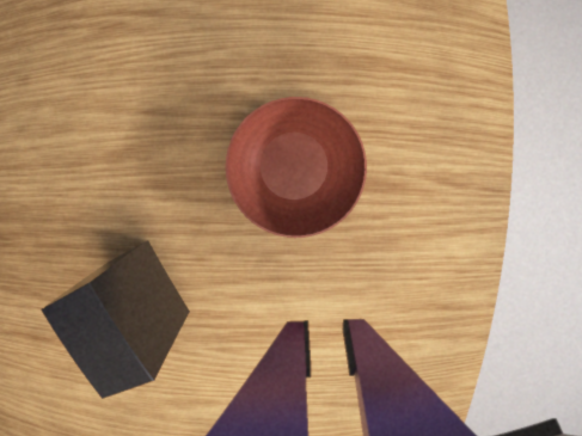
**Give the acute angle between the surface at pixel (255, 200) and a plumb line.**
33 deg

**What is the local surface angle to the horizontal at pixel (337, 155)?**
48 deg

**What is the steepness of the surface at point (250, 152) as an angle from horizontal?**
50 deg

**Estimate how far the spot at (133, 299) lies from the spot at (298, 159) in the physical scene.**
0.134 m

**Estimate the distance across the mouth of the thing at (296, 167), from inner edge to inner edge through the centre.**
0.079 m

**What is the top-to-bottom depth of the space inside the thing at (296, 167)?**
0.033 m

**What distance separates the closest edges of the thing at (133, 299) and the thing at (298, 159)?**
0.074 m

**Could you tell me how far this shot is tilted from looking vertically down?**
10 deg

